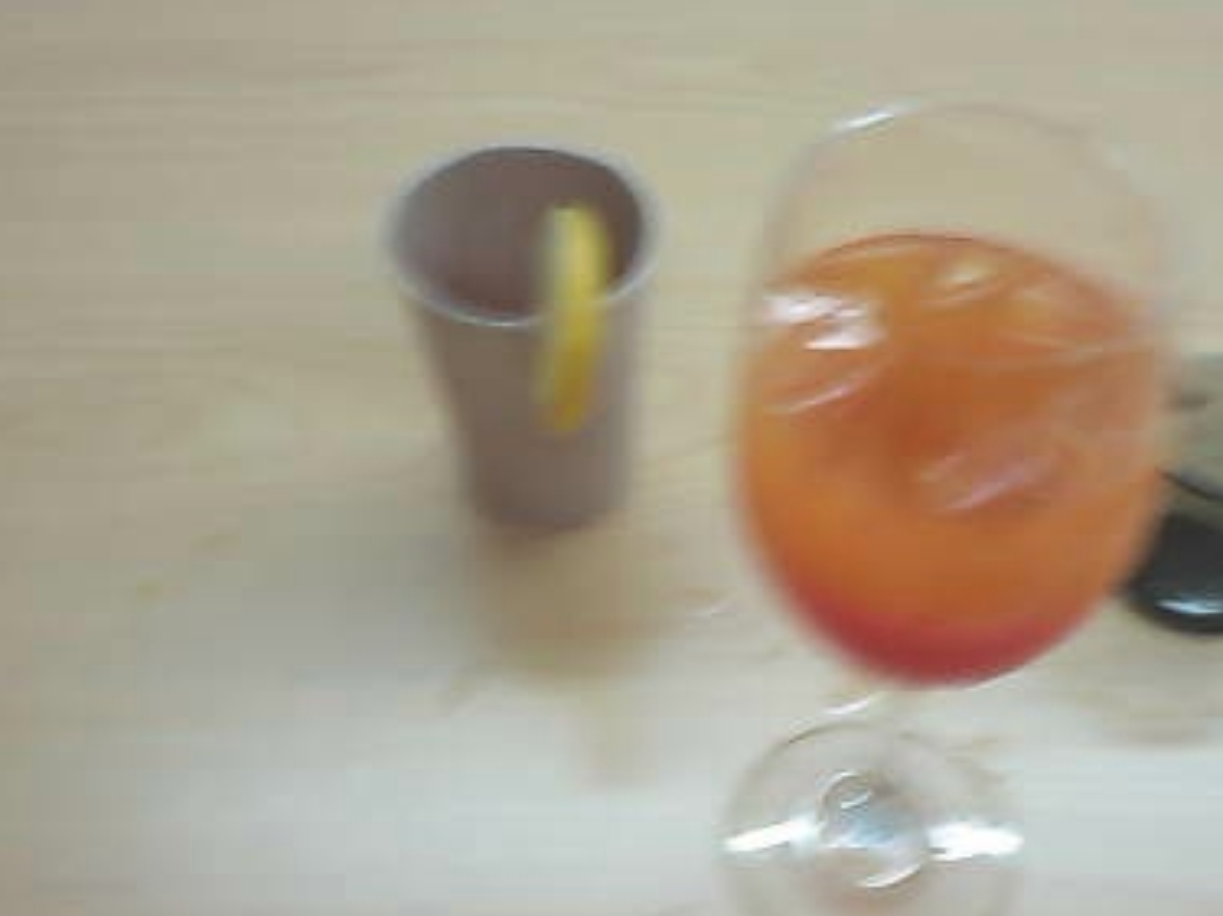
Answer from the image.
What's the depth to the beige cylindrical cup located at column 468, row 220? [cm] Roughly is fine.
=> 42
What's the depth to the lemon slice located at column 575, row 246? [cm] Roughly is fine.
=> 34
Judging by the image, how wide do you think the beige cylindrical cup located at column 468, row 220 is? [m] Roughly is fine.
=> 0.06
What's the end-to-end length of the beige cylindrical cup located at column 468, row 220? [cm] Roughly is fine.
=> 11
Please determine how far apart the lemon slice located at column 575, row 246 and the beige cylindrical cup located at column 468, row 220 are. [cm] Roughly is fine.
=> 9
